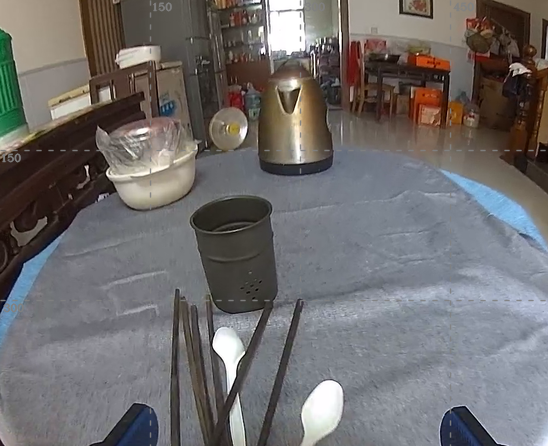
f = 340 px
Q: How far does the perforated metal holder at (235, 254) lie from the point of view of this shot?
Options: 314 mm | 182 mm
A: 314 mm
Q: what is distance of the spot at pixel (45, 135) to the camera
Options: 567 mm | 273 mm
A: 567 mm
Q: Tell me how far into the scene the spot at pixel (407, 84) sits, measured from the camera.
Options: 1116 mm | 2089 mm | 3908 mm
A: 3908 mm
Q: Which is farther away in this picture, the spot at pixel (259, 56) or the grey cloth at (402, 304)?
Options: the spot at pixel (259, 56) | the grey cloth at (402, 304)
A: the spot at pixel (259, 56)
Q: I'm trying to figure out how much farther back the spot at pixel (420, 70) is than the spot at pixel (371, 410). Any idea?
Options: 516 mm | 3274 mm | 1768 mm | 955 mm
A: 3274 mm
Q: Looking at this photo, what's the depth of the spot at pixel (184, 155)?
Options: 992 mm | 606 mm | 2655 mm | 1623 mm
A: 606 mm
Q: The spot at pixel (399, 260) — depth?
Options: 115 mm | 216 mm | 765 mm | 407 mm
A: 407 mm
